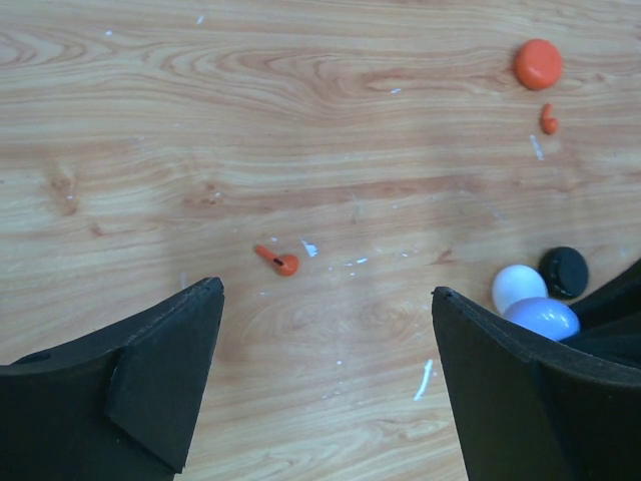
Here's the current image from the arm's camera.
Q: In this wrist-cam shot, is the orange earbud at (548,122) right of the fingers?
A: yes
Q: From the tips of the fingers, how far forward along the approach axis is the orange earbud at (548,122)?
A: 25.8 centimeters forward.
